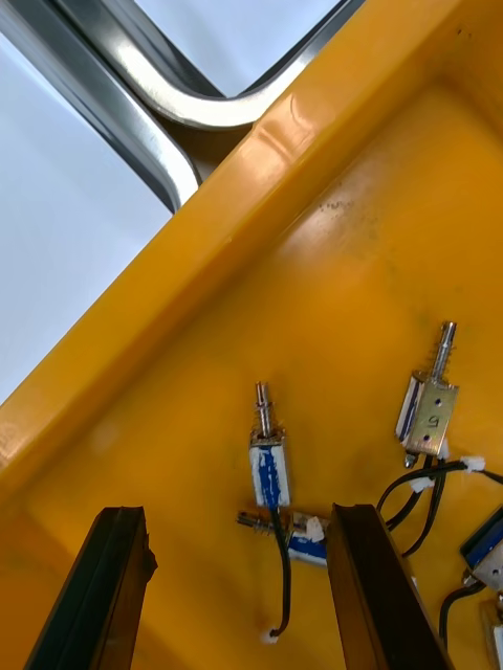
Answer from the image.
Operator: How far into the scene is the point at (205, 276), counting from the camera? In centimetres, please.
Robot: 12.2 cm
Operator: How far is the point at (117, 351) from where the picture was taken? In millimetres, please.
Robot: 117 mm
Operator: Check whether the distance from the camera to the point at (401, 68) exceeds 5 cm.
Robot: yes
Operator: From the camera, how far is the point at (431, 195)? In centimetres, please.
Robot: 16.3 cm
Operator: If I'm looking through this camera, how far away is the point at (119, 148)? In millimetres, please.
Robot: 165 mm
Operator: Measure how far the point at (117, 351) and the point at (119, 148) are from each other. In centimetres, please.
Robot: 9.4 cm
